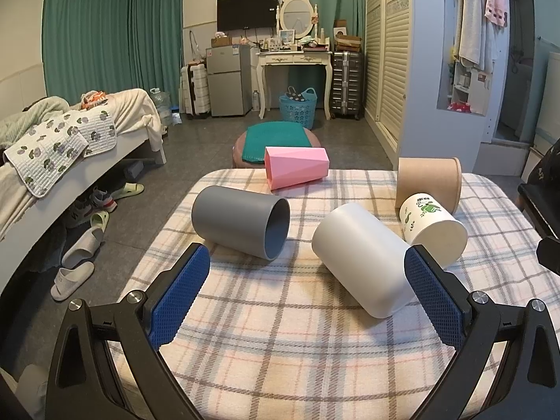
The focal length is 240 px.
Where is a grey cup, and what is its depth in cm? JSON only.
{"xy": [240, 221], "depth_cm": 23.8}
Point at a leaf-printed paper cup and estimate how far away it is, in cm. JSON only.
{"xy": [431, 227], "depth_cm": 21.1}
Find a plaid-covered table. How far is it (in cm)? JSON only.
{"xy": [315, 333], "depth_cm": 18.5}
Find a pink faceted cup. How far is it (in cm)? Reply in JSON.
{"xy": [295, 166], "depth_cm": 37.4}
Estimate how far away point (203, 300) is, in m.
0.211
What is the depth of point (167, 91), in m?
2.858
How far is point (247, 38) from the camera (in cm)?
246.3
